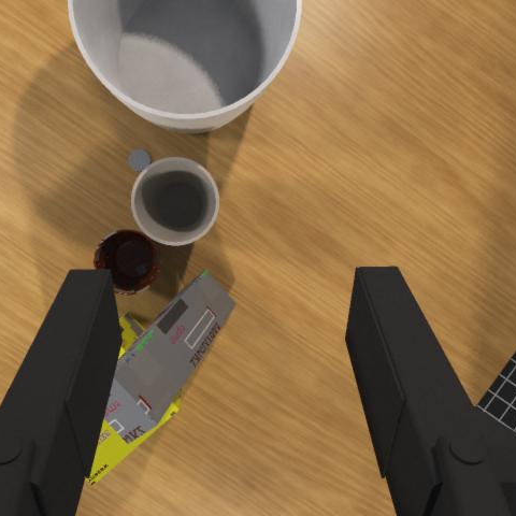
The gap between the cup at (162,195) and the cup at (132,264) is 1cm.
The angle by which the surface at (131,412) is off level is 28°.
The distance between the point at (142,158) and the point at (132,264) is 11cm.
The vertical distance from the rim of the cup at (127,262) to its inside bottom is 5cm.
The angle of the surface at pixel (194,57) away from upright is 90°.
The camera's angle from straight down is 7°.
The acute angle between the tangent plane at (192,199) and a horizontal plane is 0°.
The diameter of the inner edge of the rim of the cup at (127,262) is 6cm.
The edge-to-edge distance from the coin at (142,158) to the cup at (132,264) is 7cm.
